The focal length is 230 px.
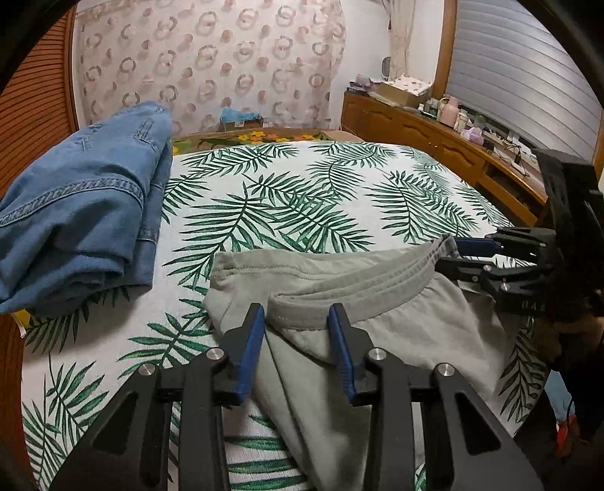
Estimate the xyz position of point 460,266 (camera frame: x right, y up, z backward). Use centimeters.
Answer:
(12.5, -0.9, -14.5)

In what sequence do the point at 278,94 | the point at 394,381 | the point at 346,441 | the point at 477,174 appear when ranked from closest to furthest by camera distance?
the point at 394,381, the point at 346,441, the point at 477,174, the point at 278,94

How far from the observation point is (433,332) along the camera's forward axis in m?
0.12

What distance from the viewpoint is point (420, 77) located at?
1335mm

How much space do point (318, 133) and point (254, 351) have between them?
1415 mm

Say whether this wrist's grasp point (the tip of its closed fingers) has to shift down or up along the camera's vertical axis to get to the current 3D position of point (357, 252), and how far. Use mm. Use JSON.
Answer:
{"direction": "up", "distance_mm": 37}

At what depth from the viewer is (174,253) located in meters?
0.17

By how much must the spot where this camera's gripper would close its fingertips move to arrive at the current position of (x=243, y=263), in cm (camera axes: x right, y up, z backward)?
(-3.2, 2.9, -1.2)

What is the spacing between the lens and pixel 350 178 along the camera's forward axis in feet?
0.93

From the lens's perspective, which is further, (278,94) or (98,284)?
(278,94)

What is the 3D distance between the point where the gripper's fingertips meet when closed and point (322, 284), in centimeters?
2.5

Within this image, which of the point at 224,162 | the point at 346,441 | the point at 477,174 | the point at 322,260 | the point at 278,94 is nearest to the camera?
the point at 346,441

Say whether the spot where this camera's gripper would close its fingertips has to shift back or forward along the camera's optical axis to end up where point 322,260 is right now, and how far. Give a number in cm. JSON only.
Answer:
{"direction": "forward", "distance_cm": 3.7}

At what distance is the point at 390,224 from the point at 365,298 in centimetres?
12.1

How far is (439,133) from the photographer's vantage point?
1.13 metres

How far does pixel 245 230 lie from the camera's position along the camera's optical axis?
0.20 m

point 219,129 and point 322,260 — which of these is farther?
point 219,129

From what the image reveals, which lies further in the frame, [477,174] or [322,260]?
[477,174]

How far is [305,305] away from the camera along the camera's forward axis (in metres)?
0.12

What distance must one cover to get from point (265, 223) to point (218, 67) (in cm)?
186.7

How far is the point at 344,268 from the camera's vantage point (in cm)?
16.4

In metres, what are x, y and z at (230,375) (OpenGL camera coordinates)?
(-0.022, -0.040, -0.069)

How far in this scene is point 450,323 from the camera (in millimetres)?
131

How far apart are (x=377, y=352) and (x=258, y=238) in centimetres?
13.8

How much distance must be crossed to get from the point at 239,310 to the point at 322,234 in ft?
0.35

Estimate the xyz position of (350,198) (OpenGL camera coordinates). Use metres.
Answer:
(0.060, 0.062, -0.248)
